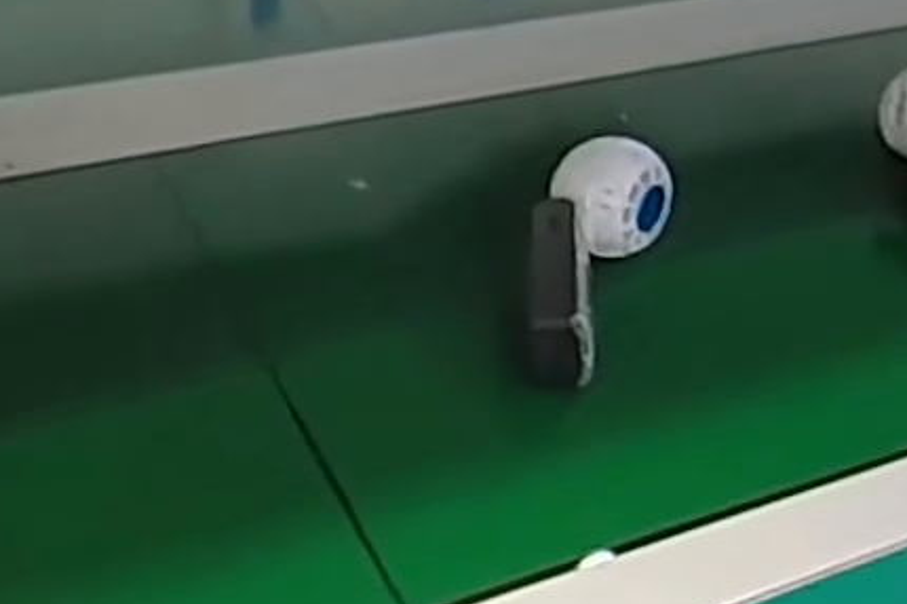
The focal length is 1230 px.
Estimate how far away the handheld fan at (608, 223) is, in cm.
64.2
